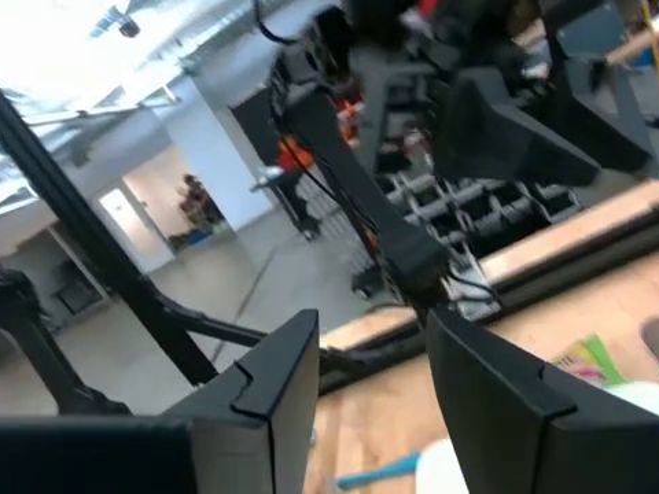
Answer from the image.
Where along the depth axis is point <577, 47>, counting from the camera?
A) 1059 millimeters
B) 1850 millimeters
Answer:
B)
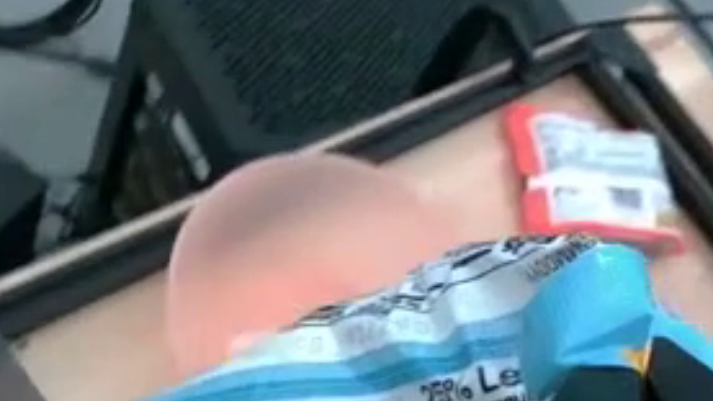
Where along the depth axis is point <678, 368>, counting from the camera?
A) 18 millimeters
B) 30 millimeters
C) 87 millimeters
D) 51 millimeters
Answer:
C)
